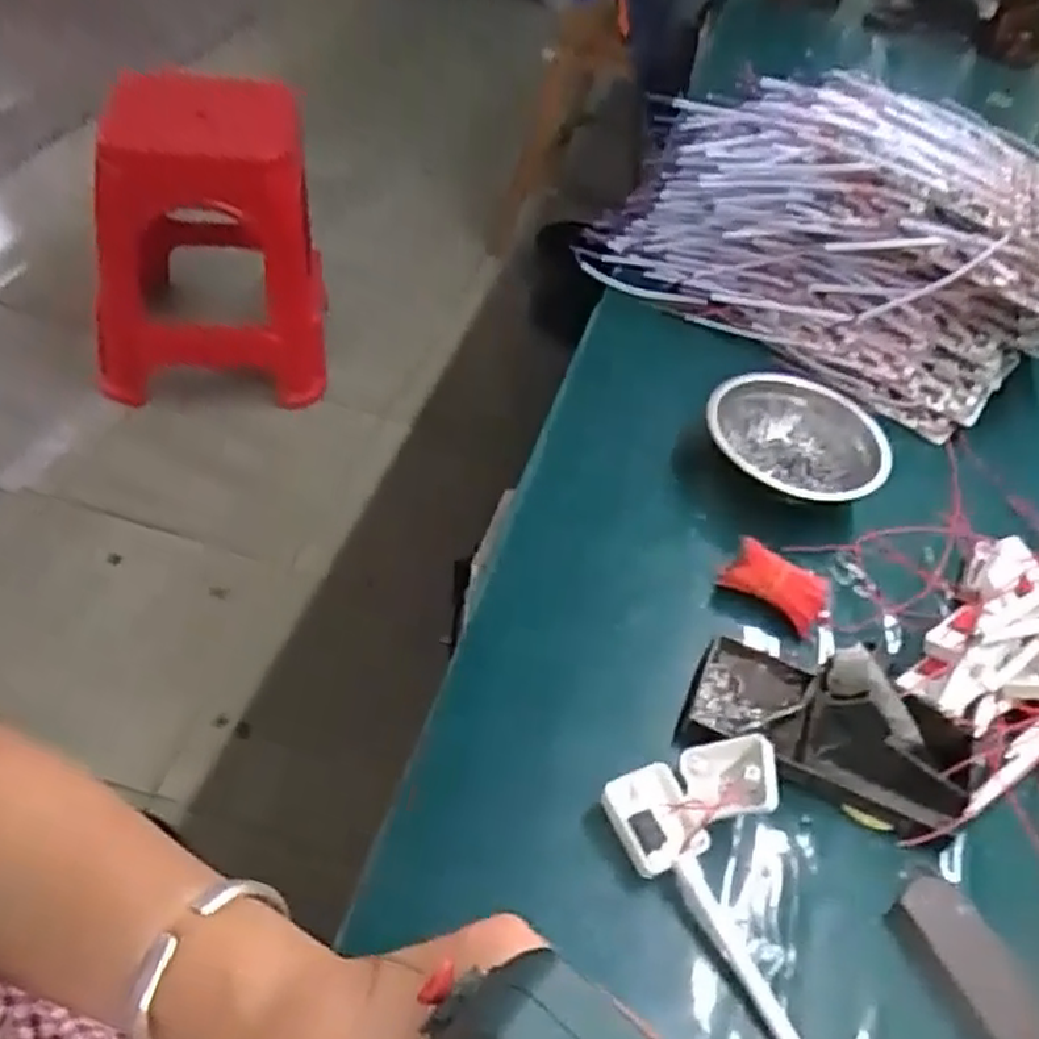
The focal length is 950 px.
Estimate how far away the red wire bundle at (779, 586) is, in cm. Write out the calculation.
Edge pixels: (730, 561), (826, 618)
True span ≈ 7.0 cm
Span in the image = √((826 − 730)² + (618 − 561)²) = 112 px
Distance = focal length × true span / span in the image = 950 × 7.0 / 112 = 59.4 cm
